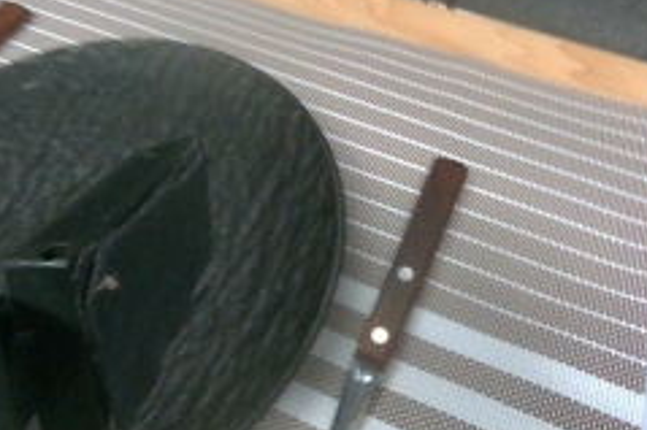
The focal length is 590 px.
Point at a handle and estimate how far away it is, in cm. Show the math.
Position in the image: (437, 198)
Endpoints: (369, 364), (453, 161)
Span in pixels = √((453 − 369)² + (364 − 161)²) = 220 px
Actual span ≈ 9.6 cm
Distance from the camera = focal length × actual span / span in pixels = 590 × 9.6 / 220 = 25.7 cm
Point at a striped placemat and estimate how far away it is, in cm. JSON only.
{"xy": [518, 374], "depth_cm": 22.2}
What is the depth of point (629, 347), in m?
0.230
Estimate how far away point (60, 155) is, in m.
0.263
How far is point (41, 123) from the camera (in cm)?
26.9
